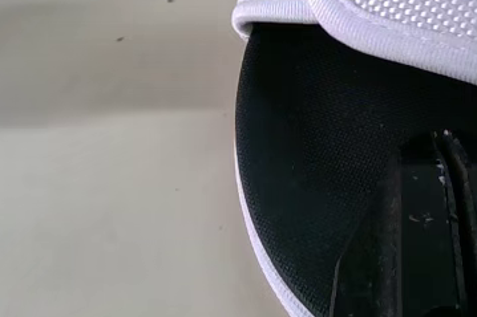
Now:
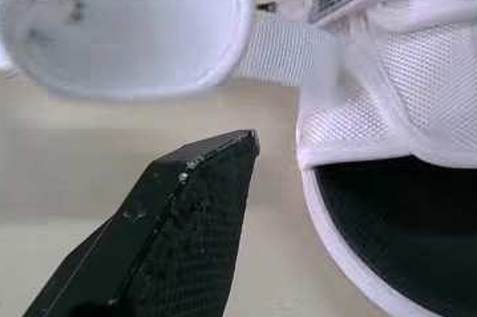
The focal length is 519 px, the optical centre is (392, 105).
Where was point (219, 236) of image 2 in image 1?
on the gripper
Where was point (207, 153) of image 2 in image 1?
on the gripper
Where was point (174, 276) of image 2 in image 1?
on the gripper
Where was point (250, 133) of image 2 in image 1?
on the gripper
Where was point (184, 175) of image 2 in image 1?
on the gripper
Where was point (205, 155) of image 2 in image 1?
on the gripper
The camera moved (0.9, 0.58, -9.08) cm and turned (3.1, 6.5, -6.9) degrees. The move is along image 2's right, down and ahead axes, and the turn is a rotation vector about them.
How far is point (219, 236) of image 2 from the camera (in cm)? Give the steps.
Same point in image 1: it moves with the camera, so can't triangulate
Depth by eye ≈ 8.0 cm
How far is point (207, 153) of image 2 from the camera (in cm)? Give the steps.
Same point in image 1: it moves with the camera, so can't triangulate
Depth by eye ≈ 8.0 cm
